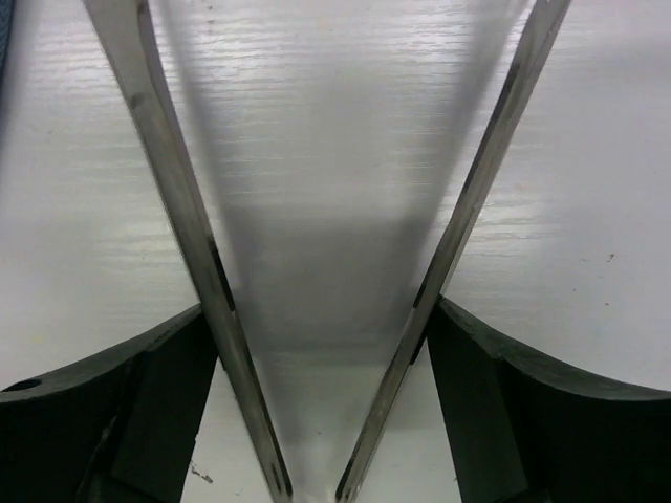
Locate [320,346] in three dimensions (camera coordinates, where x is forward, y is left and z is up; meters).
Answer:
(0.153, 0.006, -0.034)

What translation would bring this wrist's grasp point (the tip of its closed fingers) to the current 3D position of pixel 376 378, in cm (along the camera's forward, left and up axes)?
(0.8, -2.0, -2.8)

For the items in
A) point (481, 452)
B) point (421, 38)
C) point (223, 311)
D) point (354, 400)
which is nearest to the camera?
point (481, 452)

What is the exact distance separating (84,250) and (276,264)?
0.067m

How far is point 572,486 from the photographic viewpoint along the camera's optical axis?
0.062 meters

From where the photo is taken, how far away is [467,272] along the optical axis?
0.462 ft

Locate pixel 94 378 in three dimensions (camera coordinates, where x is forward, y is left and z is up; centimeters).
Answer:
(7.8, 4.6, -2.4)

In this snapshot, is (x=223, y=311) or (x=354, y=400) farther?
(x=354, y=400)

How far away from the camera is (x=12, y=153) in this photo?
0.129m

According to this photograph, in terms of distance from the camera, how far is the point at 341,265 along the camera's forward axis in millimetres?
141

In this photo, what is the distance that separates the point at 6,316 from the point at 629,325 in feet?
0.744

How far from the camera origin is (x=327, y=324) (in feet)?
0.490

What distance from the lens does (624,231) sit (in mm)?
134

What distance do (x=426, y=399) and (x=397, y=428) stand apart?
0.018 m

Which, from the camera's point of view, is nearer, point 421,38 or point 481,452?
point 481,452

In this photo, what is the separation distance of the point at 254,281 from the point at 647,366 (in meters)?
0.148

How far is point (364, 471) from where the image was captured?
0.571 feet

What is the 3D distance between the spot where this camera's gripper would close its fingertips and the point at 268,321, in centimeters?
2.0

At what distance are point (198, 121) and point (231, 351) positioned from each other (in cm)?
7.7

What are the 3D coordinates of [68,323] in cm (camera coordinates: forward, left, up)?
(15.2, 10.0, -2.6)

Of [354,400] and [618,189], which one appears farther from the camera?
[354,400]

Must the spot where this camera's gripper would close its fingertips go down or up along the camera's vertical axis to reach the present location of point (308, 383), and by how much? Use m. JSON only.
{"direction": "down", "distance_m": 0.030}

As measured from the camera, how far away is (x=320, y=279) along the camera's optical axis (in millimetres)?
143

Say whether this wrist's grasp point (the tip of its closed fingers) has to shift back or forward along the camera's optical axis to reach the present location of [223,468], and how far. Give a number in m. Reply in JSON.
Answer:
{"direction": "forward", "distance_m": 0.027}

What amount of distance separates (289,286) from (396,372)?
0.172 ft

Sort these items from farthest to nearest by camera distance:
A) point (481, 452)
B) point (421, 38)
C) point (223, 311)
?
point (223, 311), point (421, 38), point (481, 452)

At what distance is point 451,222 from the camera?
13.5cm
